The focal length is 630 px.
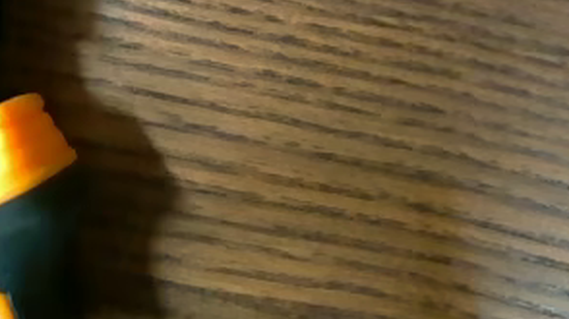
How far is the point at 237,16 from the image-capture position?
3.37 inches

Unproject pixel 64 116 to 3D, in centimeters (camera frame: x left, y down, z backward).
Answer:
(3.2, -0.6, -8.9)

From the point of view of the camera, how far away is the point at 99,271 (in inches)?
3.74

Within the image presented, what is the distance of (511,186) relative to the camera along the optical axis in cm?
9.0

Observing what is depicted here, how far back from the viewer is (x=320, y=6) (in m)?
0.085

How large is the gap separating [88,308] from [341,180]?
45 mm

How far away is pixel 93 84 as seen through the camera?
0.088 meters

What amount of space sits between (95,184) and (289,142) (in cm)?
2.9

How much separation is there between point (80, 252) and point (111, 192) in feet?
0.037

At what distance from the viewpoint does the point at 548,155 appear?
0.293 ft

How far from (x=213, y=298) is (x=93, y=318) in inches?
0.78

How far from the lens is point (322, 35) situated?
86 millimetres

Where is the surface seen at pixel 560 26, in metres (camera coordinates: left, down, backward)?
(-0.035, -0.017, -0.085)

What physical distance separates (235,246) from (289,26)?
0.033 metres

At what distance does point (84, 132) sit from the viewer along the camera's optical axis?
0.090 meters

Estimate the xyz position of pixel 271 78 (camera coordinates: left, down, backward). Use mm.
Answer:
(2, -11, -88)

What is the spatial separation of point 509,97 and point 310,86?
1.05 inches

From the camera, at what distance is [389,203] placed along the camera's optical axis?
0.300 ft
